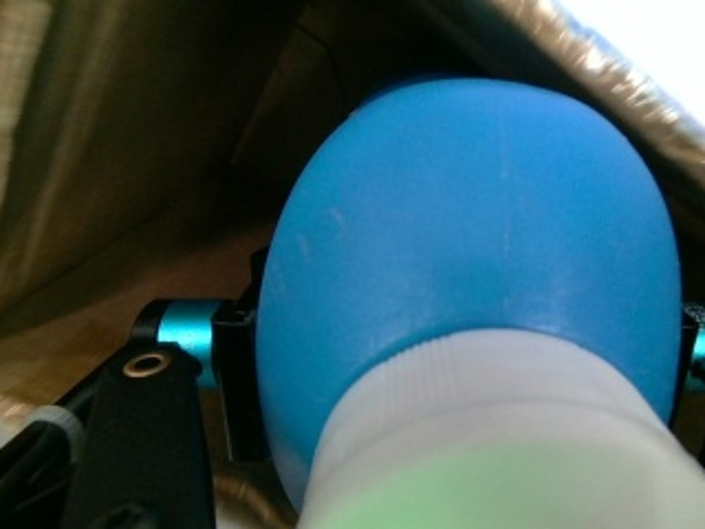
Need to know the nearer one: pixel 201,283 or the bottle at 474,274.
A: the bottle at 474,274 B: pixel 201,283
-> A
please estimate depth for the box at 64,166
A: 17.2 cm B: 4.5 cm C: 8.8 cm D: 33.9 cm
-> C
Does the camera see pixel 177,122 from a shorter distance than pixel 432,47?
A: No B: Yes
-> B
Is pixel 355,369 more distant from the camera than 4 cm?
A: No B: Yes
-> B
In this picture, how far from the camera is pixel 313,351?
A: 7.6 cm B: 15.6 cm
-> A
